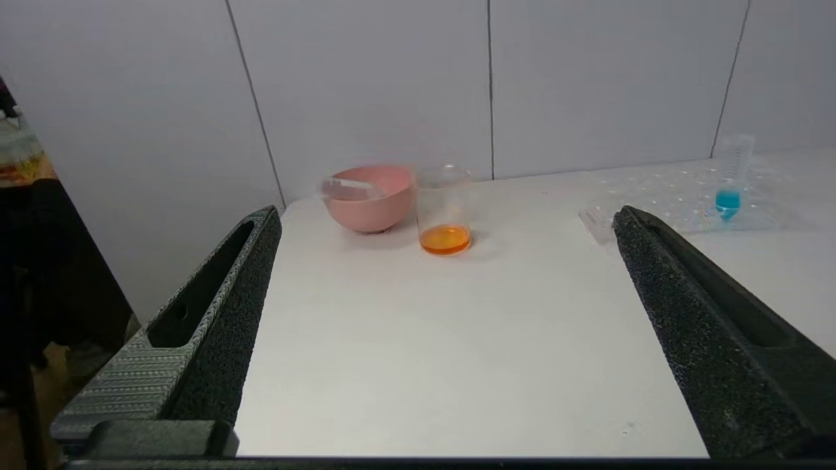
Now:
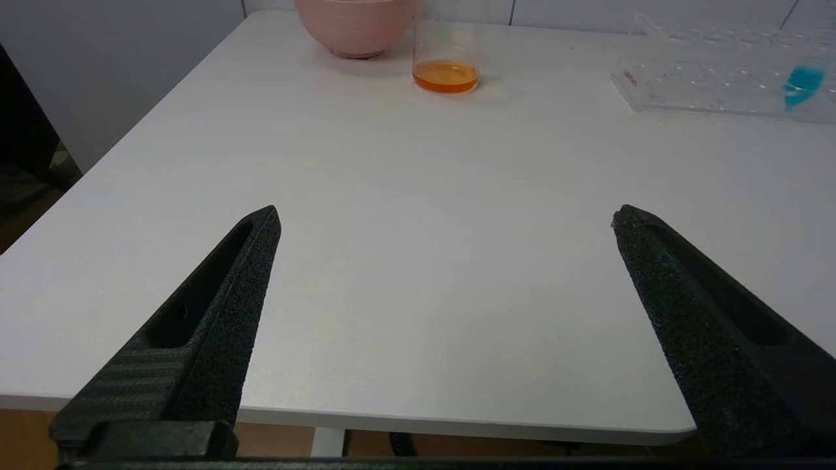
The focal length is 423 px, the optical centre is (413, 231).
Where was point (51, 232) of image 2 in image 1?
hidden
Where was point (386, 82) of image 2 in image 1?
[399, 251]
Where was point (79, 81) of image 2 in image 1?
[154, 272]
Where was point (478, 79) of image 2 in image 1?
[471, 237]
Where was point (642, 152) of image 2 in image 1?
[608, 282]
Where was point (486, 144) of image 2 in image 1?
[483, 296]
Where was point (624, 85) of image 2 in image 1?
[588, 223]
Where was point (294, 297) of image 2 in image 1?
[351, 450]
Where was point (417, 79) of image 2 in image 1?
[423, 246]
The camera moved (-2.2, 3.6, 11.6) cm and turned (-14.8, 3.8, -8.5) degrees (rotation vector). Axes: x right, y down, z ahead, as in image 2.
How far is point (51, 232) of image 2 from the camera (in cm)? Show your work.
Match in image 1: hidden, so can't triangulate
Depth by eye ≈ 28.9 cm
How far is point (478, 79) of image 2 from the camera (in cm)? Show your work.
Match in image 1: (471, 237)
Lens distortion: small
Without the rotation = (471, 237) rotated by (14.8, -3.8, 8.5) degrees = (450, 133)
Shift in y = 133 - 79 = 54 px
Pixels from centre = 133 - 231 = -98 px
Depth = (focal length * move down - pixels from centre * move ahead) / shift = (423 * 3.6 - (-98) * 11.6) / 54 = (1522.8 - (-1136.8)) / 54 = 2659.6 / 54 = 49.3 cm
